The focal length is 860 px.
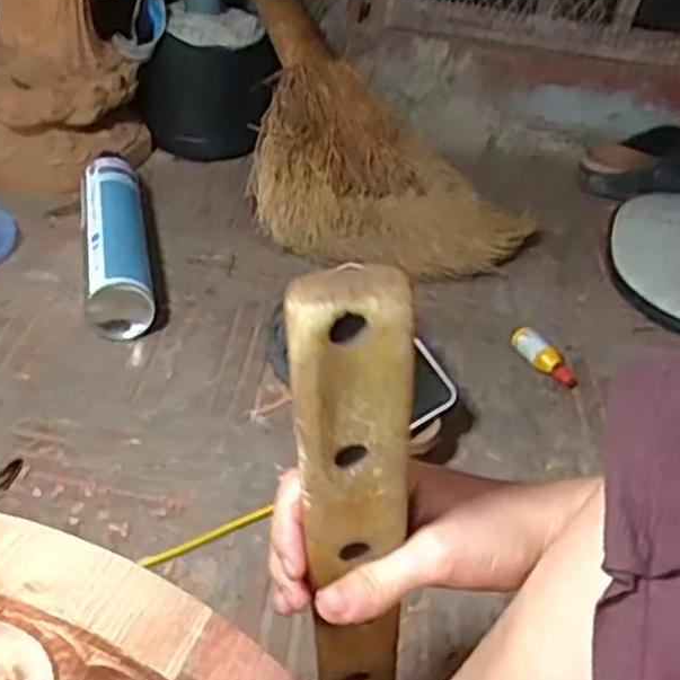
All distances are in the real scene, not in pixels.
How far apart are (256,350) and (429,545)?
48.6 centimetres

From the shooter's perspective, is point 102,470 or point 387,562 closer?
point 387,562

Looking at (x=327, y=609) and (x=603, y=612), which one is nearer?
(x=603, y=612)

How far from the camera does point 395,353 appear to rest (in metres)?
0.28

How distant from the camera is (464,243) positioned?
3.179 feet

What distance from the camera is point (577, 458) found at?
2.484 feet

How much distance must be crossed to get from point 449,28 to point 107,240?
0.59 meters

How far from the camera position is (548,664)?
1.089 feet

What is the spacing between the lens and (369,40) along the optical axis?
3.846 ft

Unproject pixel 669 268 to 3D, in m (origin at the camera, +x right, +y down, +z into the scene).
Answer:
(0.349, -0.076, 0.955)

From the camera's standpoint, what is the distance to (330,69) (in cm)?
101.1

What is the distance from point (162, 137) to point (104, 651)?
91.2cm

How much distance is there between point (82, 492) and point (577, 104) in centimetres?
87.2

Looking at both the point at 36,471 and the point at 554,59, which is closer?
the point at 36,471

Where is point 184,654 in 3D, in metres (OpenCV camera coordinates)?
(-0.054, 0.108, 0.289)

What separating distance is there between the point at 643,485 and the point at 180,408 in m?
0.51

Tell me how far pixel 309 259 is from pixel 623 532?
676mm

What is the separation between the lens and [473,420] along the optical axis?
781 mm

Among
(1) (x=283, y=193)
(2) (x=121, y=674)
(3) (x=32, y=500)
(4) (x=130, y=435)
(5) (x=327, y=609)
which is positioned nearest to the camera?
(2) (x=121, y=674)

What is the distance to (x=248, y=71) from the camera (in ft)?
3.37

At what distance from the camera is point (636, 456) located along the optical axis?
29.8 centimetres

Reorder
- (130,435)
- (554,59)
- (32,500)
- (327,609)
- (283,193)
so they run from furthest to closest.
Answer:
1. (554,59)
2. (283,193)
3. (130,435)
4. (32,500)
5. (327,609)

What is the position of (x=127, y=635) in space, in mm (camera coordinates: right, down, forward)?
(-72, 100, 285)
